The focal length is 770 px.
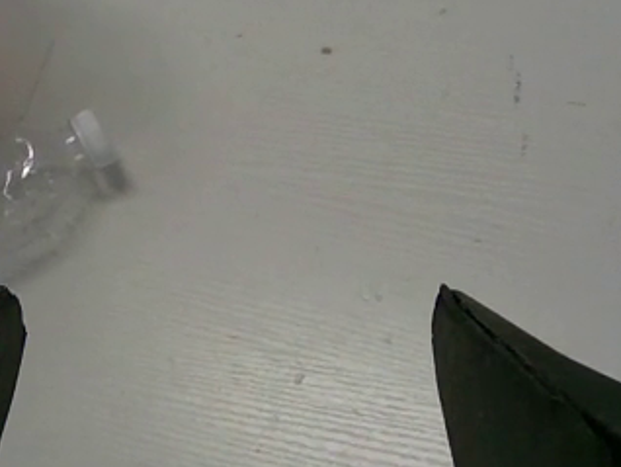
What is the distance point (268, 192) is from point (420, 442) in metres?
0.153

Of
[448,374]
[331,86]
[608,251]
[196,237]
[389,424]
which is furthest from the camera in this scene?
[331,86]

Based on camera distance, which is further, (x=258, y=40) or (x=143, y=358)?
(x=258, y=40)

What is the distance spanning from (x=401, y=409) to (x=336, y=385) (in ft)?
0.105

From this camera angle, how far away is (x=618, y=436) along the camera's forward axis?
8.1 centimetres

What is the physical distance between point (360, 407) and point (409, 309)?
0.054 metres

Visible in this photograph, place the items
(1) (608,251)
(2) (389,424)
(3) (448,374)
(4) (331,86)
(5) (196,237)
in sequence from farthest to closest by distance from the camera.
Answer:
1. (4) (331,86)
2. (5) (196,237)
3. (1) (608,251)
4. (2) (389,424)
5. (3) (448,374)

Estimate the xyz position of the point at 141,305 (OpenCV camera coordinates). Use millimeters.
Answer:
(-89, 38, 398)

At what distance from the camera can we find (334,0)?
18.56 inches

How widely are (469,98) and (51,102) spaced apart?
0.823 feet

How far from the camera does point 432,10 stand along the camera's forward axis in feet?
1.508

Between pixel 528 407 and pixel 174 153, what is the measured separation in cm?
35.9

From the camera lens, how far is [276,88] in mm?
448

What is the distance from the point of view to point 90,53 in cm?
47.6

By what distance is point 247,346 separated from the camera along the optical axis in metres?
0.383

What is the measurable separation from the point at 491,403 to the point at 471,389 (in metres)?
0.011

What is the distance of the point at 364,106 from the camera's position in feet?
1.430

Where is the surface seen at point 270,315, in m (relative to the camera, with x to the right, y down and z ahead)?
(-0.021, 0.041, 0.388)

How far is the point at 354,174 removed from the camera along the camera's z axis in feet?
1.371

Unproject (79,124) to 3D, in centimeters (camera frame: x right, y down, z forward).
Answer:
(-12.2, -5.8, 39.5)

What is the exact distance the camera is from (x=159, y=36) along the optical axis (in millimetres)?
475

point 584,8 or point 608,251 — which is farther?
point 584,8

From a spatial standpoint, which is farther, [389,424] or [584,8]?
[584,8]
